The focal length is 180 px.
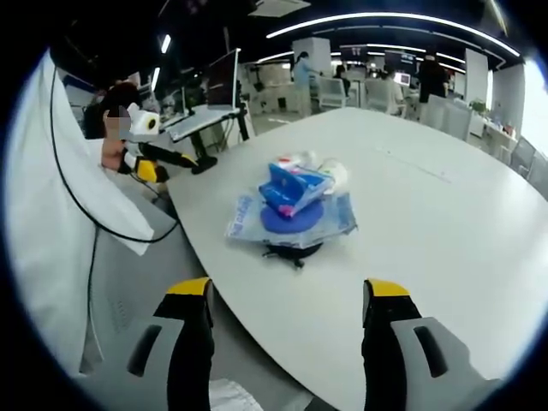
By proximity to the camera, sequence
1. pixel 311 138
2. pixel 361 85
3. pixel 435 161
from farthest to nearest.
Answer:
pixel 361 85, pixel 311 138, pixel 435 161

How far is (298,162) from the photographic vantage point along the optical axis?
0.43m

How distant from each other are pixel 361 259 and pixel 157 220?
0.40m

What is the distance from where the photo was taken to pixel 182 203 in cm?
43.8

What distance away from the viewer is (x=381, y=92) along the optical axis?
2036mm

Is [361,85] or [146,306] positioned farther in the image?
[361,85]

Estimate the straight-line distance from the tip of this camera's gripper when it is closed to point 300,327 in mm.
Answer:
124

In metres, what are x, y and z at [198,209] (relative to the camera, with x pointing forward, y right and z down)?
(0.407, -0.207, 0.023)

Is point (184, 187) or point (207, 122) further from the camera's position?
point (207, 122)

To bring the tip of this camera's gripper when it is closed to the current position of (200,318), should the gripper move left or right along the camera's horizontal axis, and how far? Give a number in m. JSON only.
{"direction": "left", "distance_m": 0.052}

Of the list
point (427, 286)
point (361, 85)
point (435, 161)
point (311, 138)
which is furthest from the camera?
point (361, 85)

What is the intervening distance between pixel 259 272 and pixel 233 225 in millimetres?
99

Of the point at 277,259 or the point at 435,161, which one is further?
the point at 435,161

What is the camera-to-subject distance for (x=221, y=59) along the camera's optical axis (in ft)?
1.84

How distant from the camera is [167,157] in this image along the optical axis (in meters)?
0.30

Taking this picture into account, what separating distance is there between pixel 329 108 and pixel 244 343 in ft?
10.73

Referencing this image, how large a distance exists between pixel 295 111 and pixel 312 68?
1.35m

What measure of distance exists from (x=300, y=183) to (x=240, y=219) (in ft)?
0.42

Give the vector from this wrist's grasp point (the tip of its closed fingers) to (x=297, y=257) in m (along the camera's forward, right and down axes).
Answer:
(0.139, 0.010, 0.032)

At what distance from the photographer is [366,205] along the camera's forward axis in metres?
0.34

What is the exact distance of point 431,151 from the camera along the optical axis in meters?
0.49

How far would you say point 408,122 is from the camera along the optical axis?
77.7 centimetres

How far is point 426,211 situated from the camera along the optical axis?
299 mm

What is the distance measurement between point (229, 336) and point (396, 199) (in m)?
0.40

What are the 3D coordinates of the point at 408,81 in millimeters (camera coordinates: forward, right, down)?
(2102, 2193, -2084)

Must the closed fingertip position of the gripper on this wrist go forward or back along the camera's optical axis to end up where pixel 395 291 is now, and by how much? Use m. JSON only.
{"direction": "back", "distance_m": 0.049}

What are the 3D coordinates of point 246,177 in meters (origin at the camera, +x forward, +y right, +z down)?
(0.489, -0.102, -0.062)
